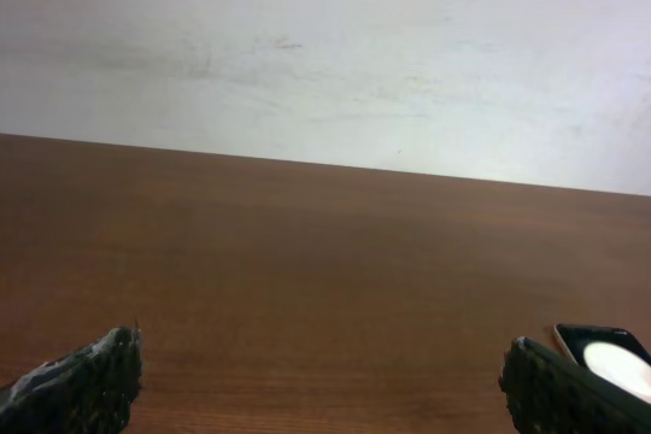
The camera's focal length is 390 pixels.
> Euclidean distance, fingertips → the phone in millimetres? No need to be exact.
Roughly 348 mm.
